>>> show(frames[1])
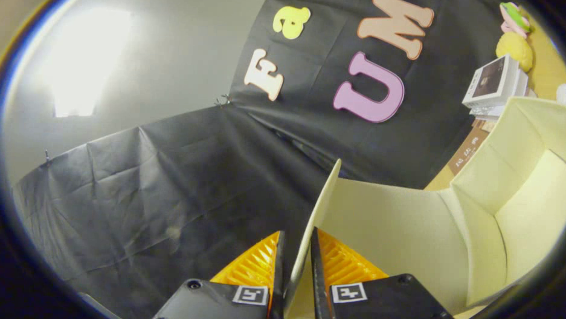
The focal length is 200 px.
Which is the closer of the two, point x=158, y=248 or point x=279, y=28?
point x=158, y=248
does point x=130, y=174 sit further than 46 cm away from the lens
Yes
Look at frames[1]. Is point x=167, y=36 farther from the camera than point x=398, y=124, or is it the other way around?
point x=167, y=36
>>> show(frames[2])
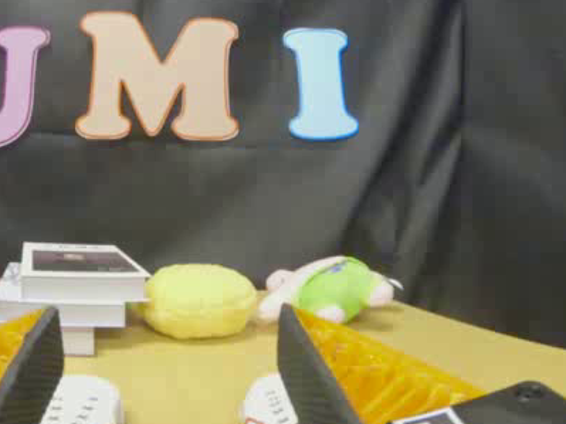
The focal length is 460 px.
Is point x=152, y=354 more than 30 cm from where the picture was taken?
Yes
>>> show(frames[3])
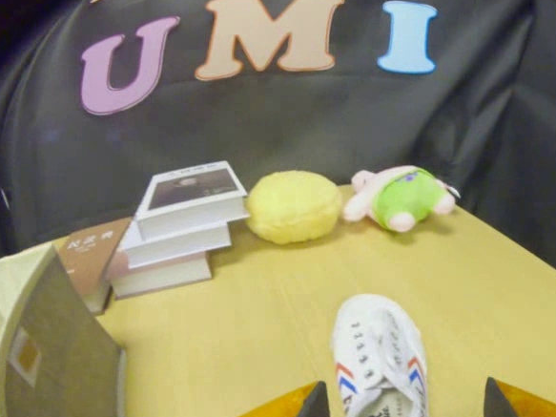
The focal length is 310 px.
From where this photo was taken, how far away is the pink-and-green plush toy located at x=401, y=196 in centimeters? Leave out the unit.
53.5
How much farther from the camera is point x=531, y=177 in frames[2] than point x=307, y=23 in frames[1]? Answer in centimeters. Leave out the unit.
24.0
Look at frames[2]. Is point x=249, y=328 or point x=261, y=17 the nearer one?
point x=249, y=328
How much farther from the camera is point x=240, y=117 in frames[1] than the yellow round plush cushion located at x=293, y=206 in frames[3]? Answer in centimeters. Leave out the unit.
72.1
